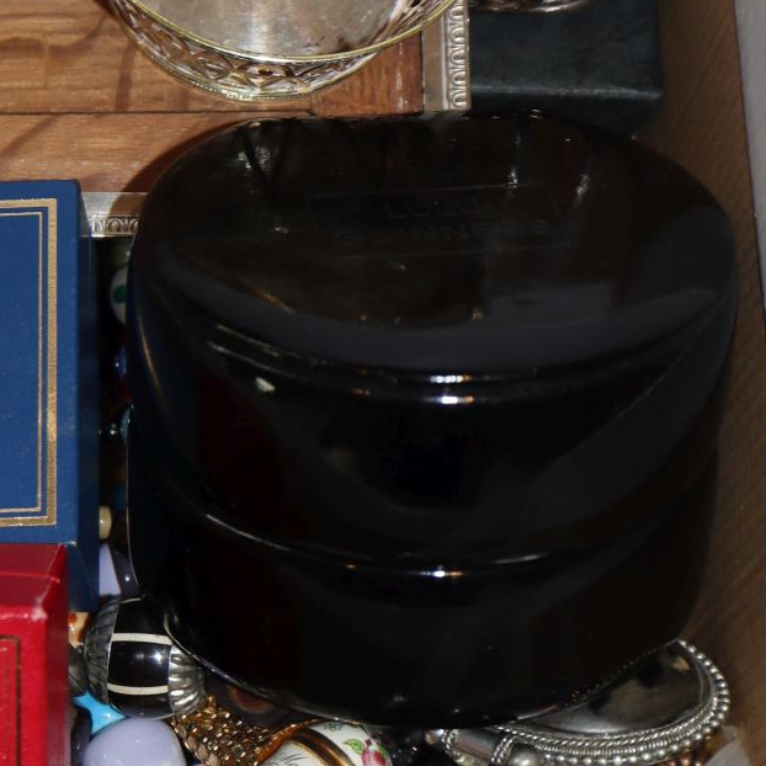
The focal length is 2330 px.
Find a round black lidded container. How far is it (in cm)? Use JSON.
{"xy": [426, 410], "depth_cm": 41.0}
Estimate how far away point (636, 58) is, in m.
0.525
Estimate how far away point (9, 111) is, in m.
0.514
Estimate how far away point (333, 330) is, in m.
0.415
